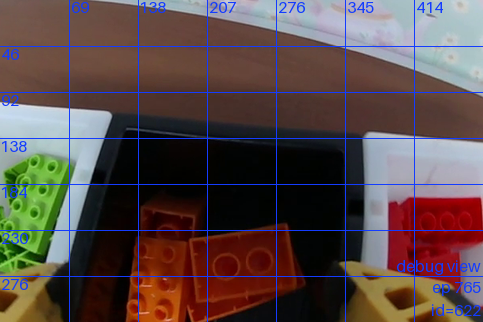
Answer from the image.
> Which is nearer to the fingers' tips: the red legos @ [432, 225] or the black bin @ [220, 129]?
The black bin, it's closer.
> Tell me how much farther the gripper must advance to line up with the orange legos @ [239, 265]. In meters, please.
0.048 m.
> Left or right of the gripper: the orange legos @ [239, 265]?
Right, judging by the image.
